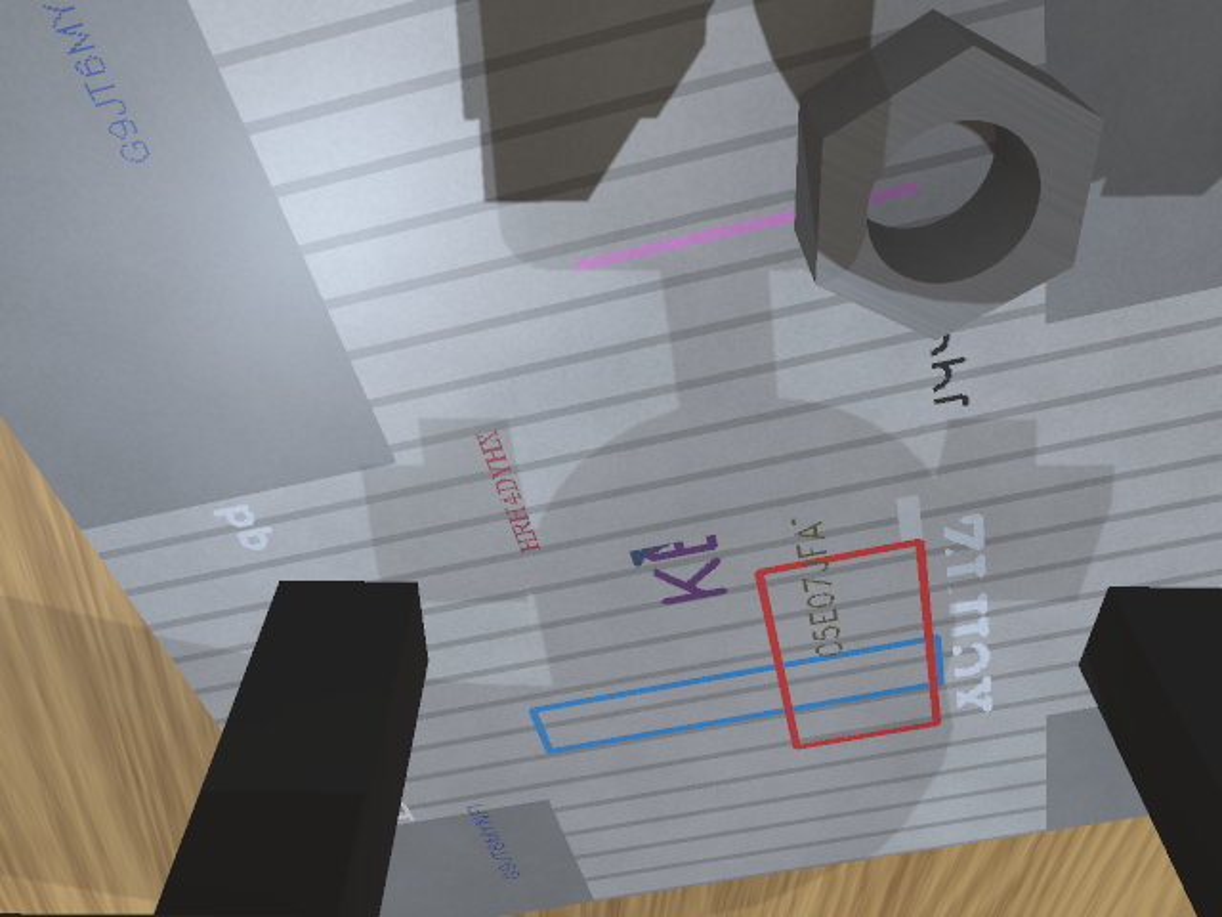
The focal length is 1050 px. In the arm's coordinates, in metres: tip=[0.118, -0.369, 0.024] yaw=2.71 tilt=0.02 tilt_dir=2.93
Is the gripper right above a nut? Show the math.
Nut: at (990, 228)
Spot straight below the gripper: (704, 328)
Error right in the picture ≈ 0.035 m
Error up in the picture ≈ 0.019 m
Picture right, in the arm's axes = (cos(yaw), sin(yaw)) = (cos(2.71), sin(2.71)) = (-0.908, 0.418)
Picture up, in the arm's axes = (-sin(yaw), cos(yaw)) = (-0.418, -0.908)
Move = error right · picture right + error up · picture up = 0.035 · (-0.908, 0.418) + 0.019 · (-0.418, -0.908) = (-0.040, -0.003) m
Goal = tip + move = (0.118, -0.369) + (-0.040, -0.003) = (0.078, -0.372) m
Distance to move = √((-0.040)² + (-0.003)²) = 0.040 m
Lined up (within 0.02 m)? 0.040 ≥ 0.02, so no
